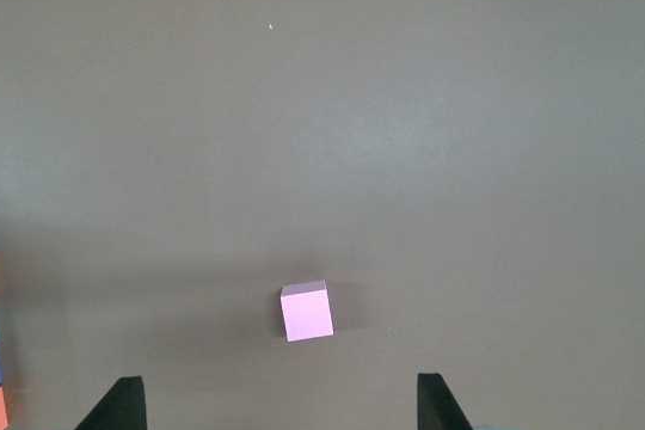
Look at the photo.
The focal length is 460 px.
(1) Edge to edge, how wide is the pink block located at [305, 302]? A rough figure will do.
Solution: approximately 58 millimeters
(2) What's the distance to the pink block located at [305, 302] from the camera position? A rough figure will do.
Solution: approximately 592 millimeters
